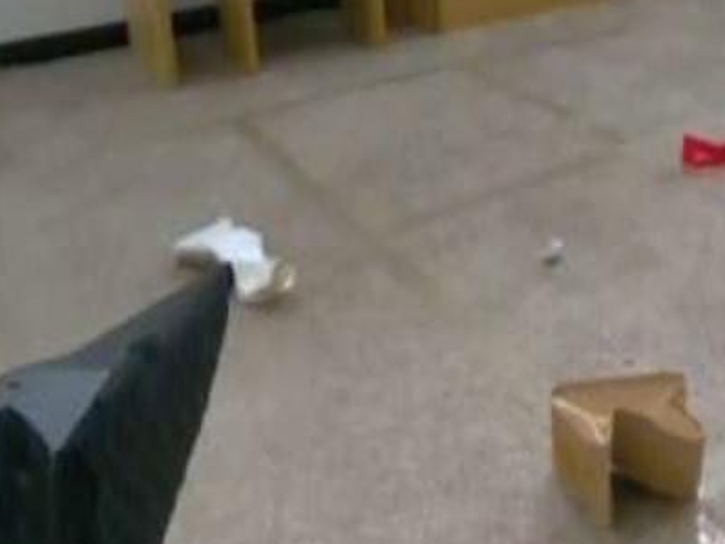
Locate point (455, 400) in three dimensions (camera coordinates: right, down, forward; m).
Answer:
(0.107, 0.107, 0.980)

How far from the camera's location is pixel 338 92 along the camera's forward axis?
195.4 cm

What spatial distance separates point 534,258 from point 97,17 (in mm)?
1534

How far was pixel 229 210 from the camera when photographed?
1.485m

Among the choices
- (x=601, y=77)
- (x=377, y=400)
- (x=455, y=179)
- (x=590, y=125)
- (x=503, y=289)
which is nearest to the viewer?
(x=377, y=400)

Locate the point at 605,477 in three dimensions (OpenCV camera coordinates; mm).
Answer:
(218, 137, 768)

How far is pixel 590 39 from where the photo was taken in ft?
7.069

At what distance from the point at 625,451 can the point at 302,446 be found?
341mm

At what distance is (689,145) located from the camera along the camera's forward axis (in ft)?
4.733

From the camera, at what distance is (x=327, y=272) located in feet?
4.193

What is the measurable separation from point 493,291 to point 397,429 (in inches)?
11.09

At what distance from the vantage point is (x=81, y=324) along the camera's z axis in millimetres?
1233

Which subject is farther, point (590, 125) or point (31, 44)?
point (31, 44)

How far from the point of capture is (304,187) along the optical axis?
154.4 cm

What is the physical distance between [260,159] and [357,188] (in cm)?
23.7

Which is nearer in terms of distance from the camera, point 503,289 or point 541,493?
point 541,493

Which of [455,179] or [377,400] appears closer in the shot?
[377,400]

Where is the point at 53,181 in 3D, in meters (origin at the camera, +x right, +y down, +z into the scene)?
(-0.526, -0.116, 1.670)

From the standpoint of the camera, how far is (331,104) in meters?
1.887

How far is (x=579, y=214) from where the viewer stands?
52.57 inches

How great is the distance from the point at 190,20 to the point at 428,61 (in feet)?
2.335

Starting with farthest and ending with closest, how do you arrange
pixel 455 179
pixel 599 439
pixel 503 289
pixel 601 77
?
pixel 601 77 → pixel 455 179 → pixel 503 289 → pixel 599 439

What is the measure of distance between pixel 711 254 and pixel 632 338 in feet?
0.769
